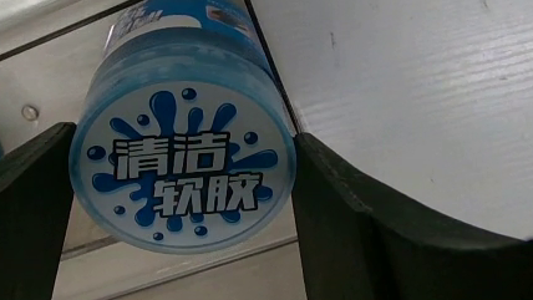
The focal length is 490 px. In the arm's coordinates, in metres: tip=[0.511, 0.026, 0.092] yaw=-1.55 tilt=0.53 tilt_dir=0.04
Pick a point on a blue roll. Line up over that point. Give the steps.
Blue roll: at (184, 169)
Where the gripper would land: (183, 138)
Gap right in the image ≈ 0.002 m
Gap up in the image ≈ 0.001 m
Image right, in the arm's axes = (cos(yaw), sin(yaw)) = (cos(-1.55), sin(-1.55)) = (0.021, -1.000)
Image up, in the arm's axes = (-sin(yaw), cos(yaw)) = (1.000, 0.021)
Move = gap right × image right + gap up × image up = 0.002 × (0.021, -1.000) + 0.001 × (1.000, 0.021) = (0.001, -0.002) m
New position = tip + move = (0.511, 0.026) + (0.001, -0.002) = (0.512, 0.024) m
Distance to move = √(0.001² + (-0.002)²) = 0.002 m
Already lined up (within 0.02 m)? 0.002 < 0.02, so yes
